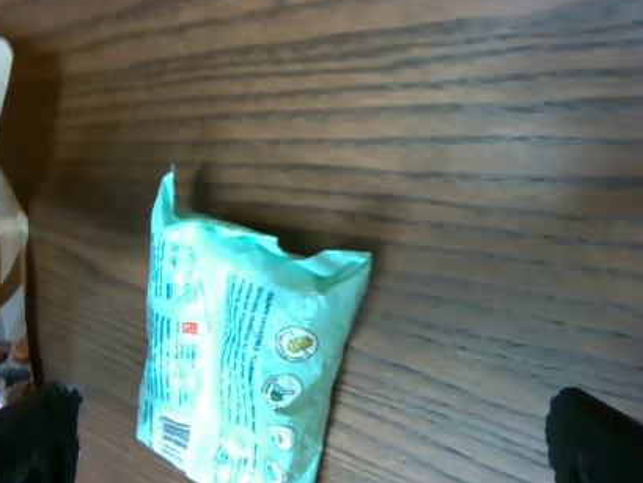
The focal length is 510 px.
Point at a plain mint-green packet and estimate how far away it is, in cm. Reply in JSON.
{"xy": [252, 304], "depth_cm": 14.9}
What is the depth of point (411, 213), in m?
0.15
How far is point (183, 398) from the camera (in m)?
0.19
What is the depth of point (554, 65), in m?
0.13
